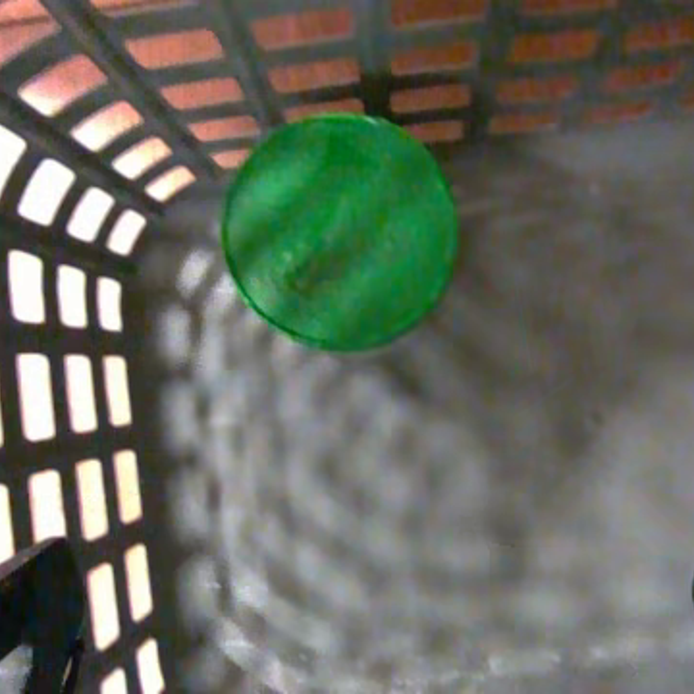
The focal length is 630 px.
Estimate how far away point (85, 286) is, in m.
0.216
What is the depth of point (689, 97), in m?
0.227
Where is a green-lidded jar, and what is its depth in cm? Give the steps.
Pixel: (338, 228)
Endpoints: (222, 232), (457, 232)
Apparent size = 457 - 222 = 235 px
Physical size: about 6.3 cm
Depth = focal length * physical size / apparent size = 630 * 6.3 / 235 = 16.9 cm
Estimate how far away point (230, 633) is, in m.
0.246
